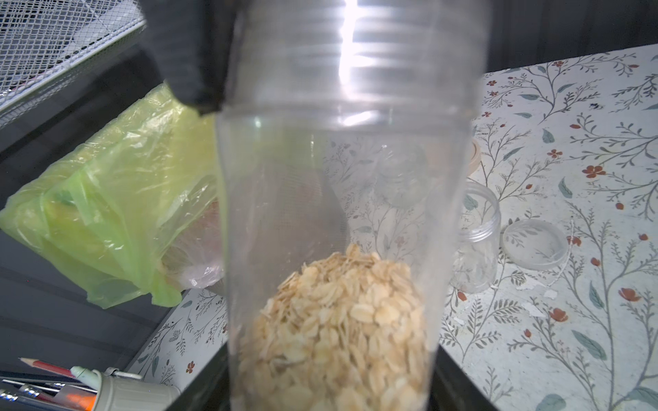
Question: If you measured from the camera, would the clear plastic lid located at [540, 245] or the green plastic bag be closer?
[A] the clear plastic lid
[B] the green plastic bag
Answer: [B]

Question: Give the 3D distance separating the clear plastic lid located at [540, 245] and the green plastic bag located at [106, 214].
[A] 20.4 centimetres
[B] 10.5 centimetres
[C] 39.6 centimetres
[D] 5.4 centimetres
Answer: [C]

